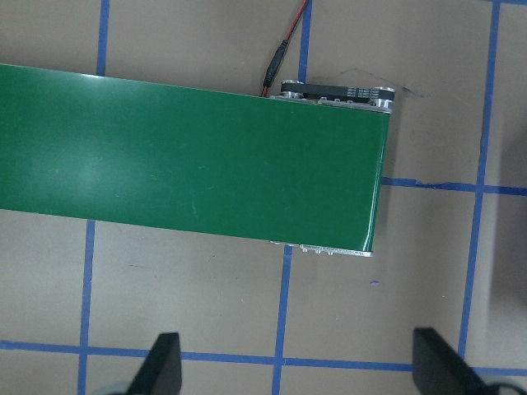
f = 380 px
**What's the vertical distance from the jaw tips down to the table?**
31.7 cm

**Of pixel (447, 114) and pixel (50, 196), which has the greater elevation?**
pixel (50, 196)

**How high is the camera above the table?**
47.2 cm

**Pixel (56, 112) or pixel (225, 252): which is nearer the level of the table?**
pixel (225, 252)

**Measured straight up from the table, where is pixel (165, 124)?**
6.6 cm

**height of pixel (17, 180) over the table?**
6.5 cm

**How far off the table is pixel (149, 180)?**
6.5 cm

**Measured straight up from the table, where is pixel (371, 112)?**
6.9 cm

